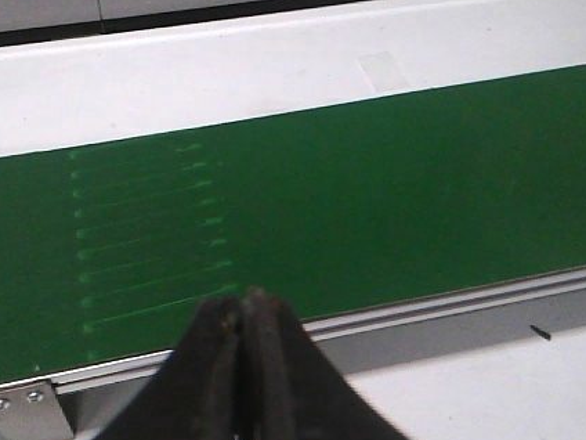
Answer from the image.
From where the picture was taken, the surface at x=427, y=276 is about 0.365 metres away.
For the surface at x=35, y=310 versus the surface at x=297, y=126, the deeper object is the surface at x=297, y=126.
The camera is separated from the surface at x=111, y=31 by 0.588 metres.
The depth at the surface at x=485, y=228 is 0.386 metres.
